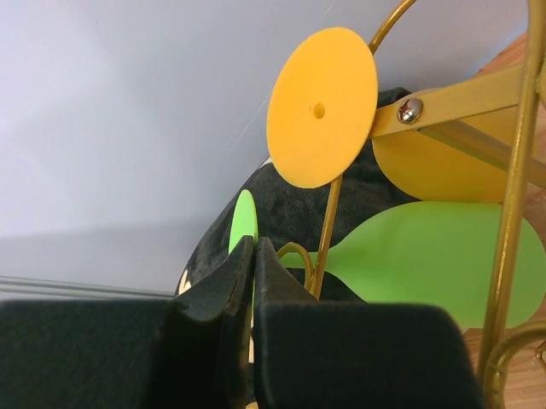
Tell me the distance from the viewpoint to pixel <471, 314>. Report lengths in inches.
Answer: 6.6 in
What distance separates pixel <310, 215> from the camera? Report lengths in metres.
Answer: 0.365 m
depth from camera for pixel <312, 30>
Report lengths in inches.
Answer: 15.7 in
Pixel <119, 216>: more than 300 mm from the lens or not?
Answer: yes
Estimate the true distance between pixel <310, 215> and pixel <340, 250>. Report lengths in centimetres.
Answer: 17.6 cm
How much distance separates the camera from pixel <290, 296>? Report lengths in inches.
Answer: 3.2 in
